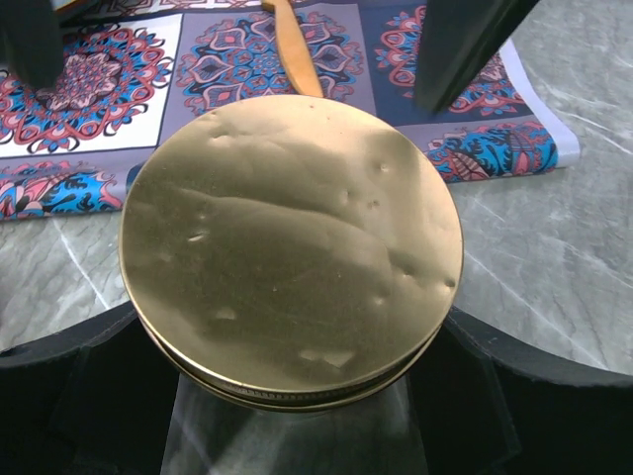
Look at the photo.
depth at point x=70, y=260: 17.1 centimeters
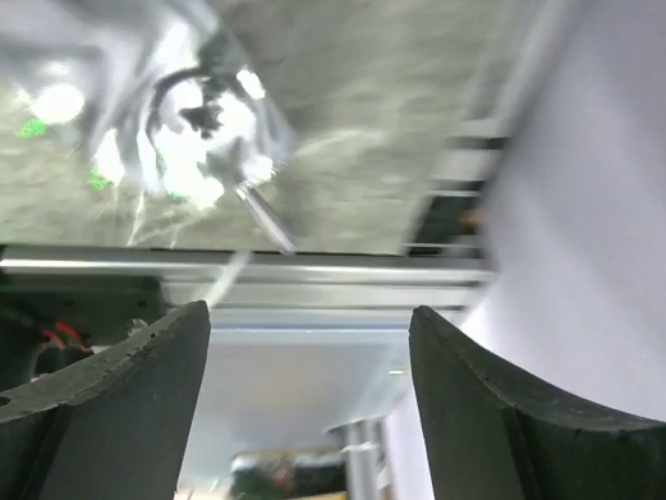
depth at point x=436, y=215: 27.4 centimeters
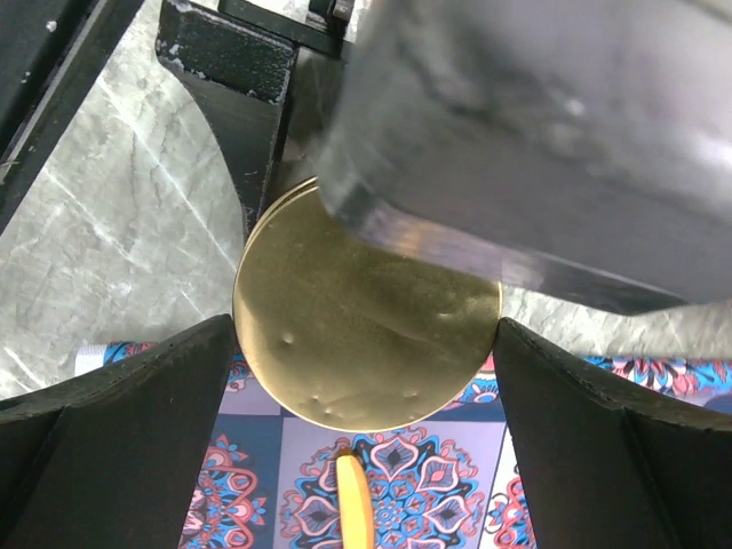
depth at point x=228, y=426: 20.9 centimeters
